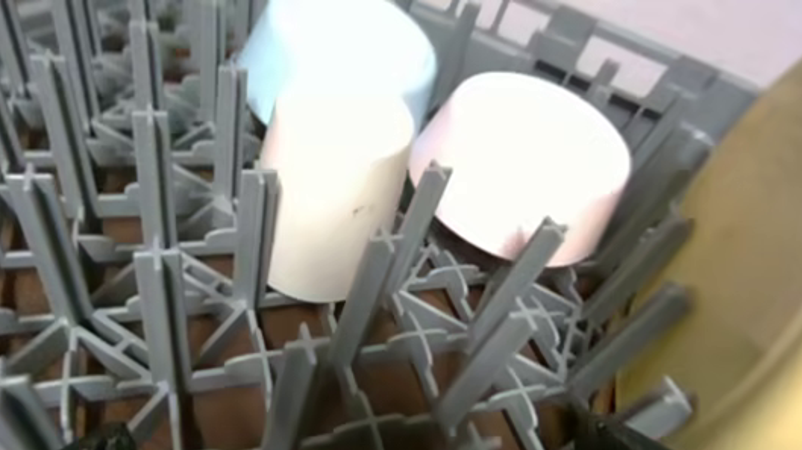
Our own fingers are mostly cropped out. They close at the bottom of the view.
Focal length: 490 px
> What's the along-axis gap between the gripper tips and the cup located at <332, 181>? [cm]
11.7 cm
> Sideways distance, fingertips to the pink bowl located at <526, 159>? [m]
right: 0.083 m
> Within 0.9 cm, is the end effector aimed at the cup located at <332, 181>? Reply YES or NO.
NO
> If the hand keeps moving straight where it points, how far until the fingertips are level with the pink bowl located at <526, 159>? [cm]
15.9 cm
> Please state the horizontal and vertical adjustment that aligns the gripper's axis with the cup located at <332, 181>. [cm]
left: 0.6 cm / up: 2.0 cm
